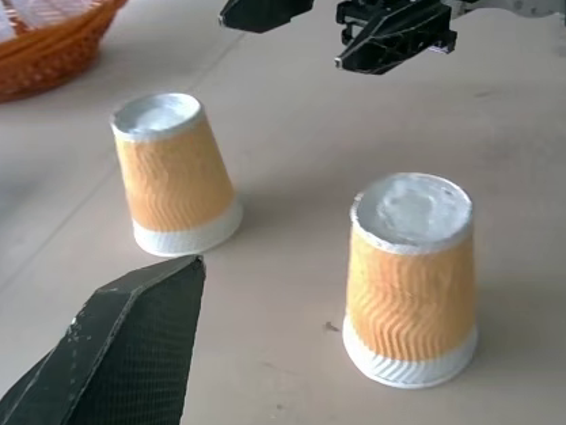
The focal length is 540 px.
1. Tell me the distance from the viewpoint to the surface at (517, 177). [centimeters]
about 36 cm
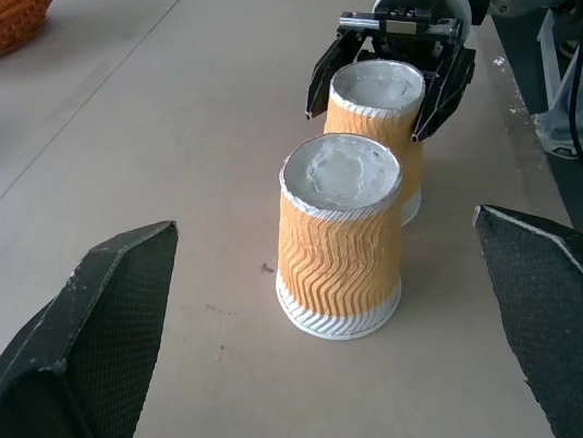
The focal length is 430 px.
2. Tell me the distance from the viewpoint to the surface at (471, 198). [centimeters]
about 29 cm
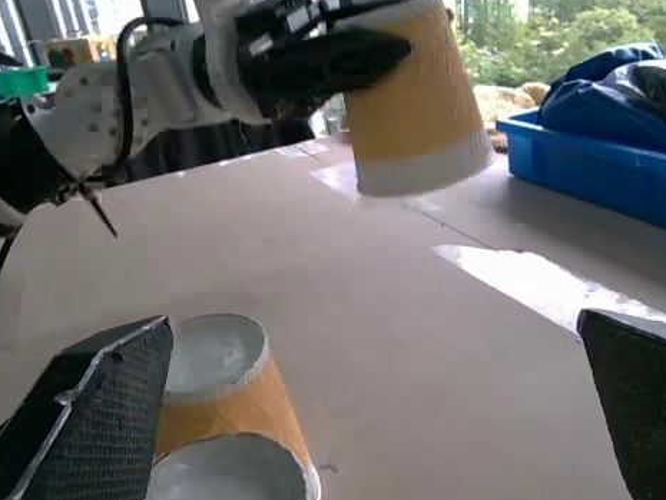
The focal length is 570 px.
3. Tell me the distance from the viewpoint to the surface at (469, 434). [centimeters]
about 28 cm
